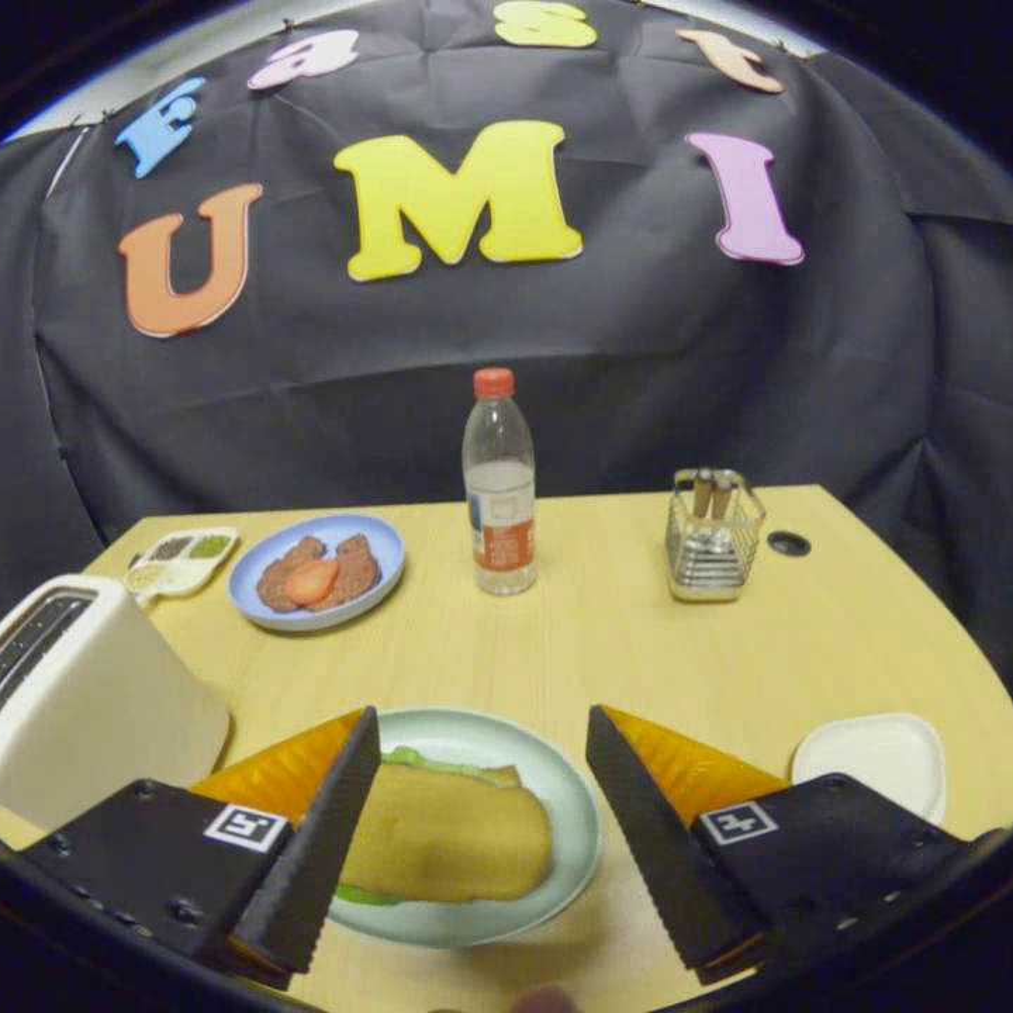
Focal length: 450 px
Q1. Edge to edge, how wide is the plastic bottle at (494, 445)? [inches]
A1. 2.4 in

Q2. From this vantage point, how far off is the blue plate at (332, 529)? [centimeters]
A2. 57.0 cm

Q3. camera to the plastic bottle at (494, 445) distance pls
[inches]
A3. 14.7 in

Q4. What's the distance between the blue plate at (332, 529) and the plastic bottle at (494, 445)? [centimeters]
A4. 29.9 cm

